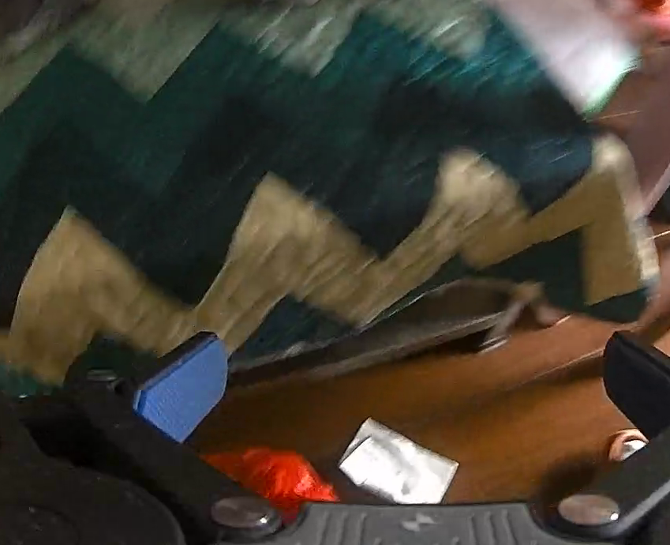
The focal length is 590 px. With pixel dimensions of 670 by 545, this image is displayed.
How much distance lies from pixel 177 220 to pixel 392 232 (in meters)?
0.161

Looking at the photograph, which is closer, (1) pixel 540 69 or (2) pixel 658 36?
(1) pixel 540 69

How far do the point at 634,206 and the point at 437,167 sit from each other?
0.240 m

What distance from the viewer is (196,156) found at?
0.416 m

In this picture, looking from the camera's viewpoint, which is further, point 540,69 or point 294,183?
point 540,69

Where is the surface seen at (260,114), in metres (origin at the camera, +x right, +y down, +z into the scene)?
(-0.059, -0.119, 0.443)

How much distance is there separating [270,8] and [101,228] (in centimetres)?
27.4

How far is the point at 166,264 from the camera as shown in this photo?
36.9cm

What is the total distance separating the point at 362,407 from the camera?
0.745 metres

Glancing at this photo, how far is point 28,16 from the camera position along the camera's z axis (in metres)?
0.441

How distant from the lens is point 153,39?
19.12 inches

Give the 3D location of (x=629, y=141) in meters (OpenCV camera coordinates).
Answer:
(0.317, -0.137, 0.572)

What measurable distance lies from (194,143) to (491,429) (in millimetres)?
529

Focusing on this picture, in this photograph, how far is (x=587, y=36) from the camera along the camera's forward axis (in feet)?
2.242

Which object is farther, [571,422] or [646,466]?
[571,422]

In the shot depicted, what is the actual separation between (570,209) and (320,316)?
251 mm

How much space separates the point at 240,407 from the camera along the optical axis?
73.4 cm

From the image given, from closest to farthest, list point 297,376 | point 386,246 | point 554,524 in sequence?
1. point 554,524
2. point 386,246
3. point 297,376

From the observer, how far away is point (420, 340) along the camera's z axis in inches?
26.89

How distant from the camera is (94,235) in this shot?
0.374 m

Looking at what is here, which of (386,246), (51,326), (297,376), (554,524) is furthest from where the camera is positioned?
(297,376)

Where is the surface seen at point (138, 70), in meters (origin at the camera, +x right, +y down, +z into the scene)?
(-0.171, -0.165, 0.464)

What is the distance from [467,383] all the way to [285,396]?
240 millimetres
